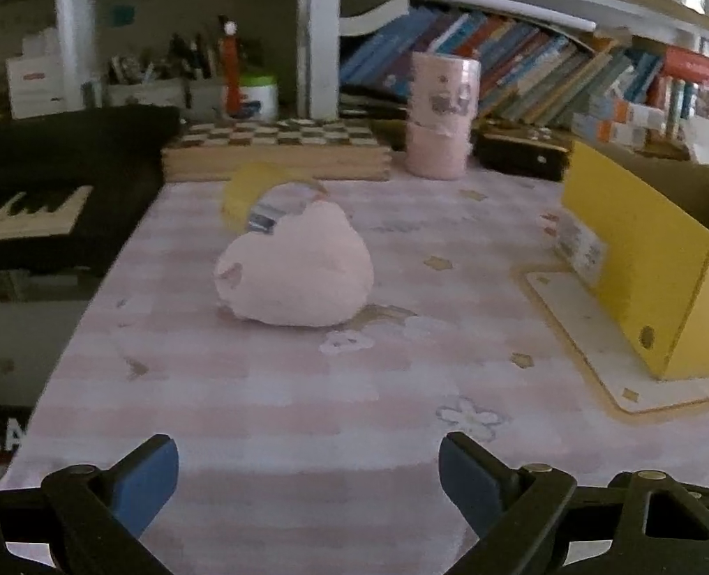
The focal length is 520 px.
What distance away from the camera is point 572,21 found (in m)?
0.76

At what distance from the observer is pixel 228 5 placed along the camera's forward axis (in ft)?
2.86

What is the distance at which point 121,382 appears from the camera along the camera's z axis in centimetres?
30.5

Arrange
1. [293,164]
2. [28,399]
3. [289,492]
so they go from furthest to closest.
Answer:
[28,399] → [293,164] → [289,492]

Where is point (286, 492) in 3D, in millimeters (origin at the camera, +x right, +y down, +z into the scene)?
(-34, 105, 252)

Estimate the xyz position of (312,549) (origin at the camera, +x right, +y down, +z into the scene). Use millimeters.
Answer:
(-18, 123, 223)

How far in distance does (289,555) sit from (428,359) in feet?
0.55

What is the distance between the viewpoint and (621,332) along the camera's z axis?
1.266 feet

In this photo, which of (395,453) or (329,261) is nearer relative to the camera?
(395,453)

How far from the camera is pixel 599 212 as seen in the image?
0.42 meters

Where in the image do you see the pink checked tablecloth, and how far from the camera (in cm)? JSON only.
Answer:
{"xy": [274, 422], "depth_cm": 28.8}

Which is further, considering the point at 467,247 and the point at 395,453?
the point at 467,247

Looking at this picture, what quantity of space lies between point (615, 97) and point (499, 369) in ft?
2.39

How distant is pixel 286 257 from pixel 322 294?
3.3 centimetres

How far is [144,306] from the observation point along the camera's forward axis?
380mm

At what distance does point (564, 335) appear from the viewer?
37.8 cm

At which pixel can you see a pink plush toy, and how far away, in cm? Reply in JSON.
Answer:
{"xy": [295, 275], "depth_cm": 33.1}

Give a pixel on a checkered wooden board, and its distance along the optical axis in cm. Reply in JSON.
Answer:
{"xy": [281, 150], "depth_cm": 61.3}

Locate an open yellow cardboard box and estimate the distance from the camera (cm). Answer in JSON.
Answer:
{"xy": [707, 254], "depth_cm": 28.3}

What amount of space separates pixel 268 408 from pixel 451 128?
18.43 inches

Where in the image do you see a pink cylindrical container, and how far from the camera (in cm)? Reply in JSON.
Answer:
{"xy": [442, 115], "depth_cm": 62.5}

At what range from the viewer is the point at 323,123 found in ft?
2.33
